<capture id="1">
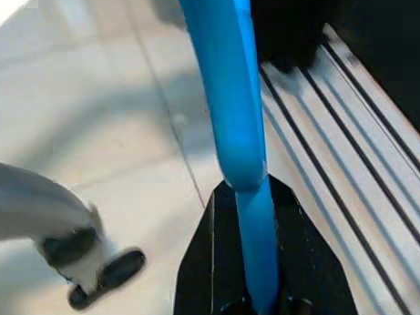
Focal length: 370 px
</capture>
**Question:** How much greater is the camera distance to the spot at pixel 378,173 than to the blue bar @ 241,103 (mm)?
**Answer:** Looks like 724 millimeters.

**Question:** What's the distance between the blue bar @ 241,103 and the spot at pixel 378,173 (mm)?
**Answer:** Roughly 809 millimeters.

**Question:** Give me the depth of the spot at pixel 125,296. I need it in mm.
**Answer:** 725 millimeters from the camera.

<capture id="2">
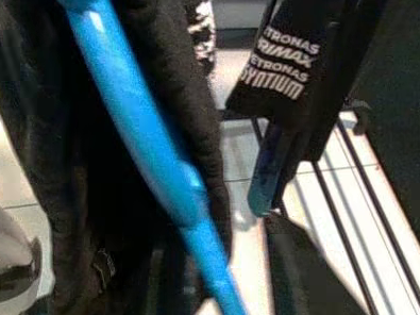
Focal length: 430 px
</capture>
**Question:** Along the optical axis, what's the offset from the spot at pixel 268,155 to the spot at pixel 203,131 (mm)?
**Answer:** Something like -646 millimeters.

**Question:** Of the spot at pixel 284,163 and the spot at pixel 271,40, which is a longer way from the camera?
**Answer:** The spot at pixel 284,163 is further away.

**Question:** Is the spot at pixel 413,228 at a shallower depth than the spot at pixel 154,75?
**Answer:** no

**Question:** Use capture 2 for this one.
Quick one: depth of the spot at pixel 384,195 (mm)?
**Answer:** 1031 millimeters, roughly.

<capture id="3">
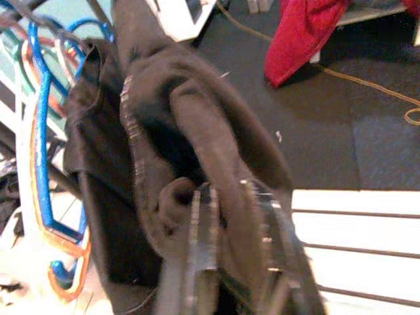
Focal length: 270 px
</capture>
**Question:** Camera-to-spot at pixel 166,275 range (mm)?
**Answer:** Estimated at 68 millimeters.

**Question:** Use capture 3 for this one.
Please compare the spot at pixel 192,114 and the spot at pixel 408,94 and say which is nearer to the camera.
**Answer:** That's the spot at pixel 192,114.

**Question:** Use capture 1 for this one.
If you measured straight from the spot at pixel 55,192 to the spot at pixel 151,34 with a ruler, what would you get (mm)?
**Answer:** roughly 686 millimeters

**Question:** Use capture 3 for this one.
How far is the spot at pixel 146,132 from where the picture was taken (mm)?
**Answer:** Maybe 131 millimeters.

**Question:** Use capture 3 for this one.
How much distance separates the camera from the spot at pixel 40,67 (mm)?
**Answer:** Maybe 235 millimeters.

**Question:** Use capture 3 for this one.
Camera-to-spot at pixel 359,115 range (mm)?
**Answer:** It's about 1030 millimeters away.

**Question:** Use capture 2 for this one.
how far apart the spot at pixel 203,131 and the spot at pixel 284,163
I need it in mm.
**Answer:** Close to 629 millimeters.

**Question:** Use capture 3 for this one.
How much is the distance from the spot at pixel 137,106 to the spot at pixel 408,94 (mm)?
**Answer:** They're about 1204 millimeters apart.

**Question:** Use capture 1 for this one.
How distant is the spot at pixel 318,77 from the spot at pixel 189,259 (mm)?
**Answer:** My estimate is 906 millimeters.

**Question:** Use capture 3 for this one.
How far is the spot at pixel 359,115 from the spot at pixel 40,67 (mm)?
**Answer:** Somewhere around 1080 millimeters.

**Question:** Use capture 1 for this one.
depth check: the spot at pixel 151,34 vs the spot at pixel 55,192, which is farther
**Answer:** The spot at pixel 151,34 is deeper.

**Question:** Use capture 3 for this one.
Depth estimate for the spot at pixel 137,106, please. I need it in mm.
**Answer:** Around 129 millimeters.

